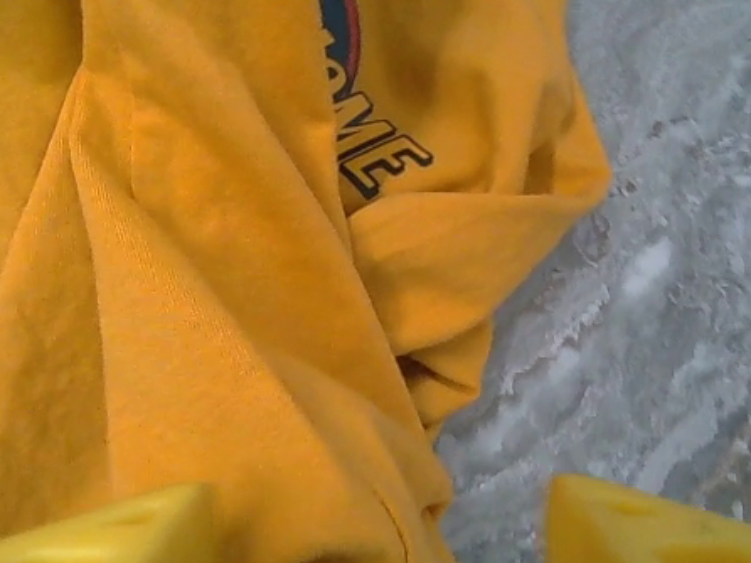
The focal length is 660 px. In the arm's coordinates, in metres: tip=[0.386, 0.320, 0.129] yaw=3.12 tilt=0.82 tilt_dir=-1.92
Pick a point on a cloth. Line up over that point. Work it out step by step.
Cloth: pixel (209, 142)
Spot straight below the gripper: (365, 509)
Gap right in the image ≈ -0.025 m
Gap up in the image ≈ 0.075 m
Image right, in the arm's axes = (cos(yaw), sin(yaw)) = (cos(3.12), sin(3.12)) = (-1.000, 0.022)
Image up, in the arm's axes = (-sin(yaw), cos(yaw)) = (-0.022, -1.000)
Move = gap right × image right + gap up × image up = -0.025 × (-1.000, 0.022) + 0.075 × (-0.022, -1.000) = (0.023, -0.076) m
Goal = tip + move = (0.386, 0.320) + (0.023, -0.076) = (0.409, 0.244) m
Distance to move = √(0.023² + (-0.076)²) = 0.079 m
Lined up to begin with (within 0.02 m)? 0.079 ≥ 0.02, so no
